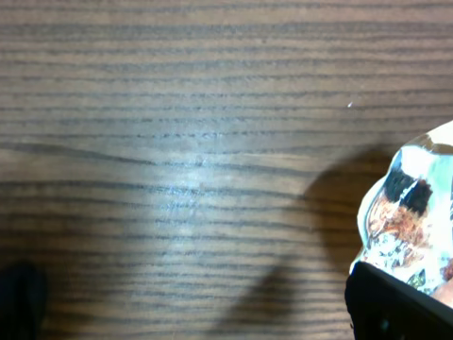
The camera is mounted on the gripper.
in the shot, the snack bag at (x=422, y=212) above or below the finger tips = Above.
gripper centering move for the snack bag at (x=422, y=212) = Right by 87 mm; up by 10 mm.
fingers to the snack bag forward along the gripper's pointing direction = 22 mm.
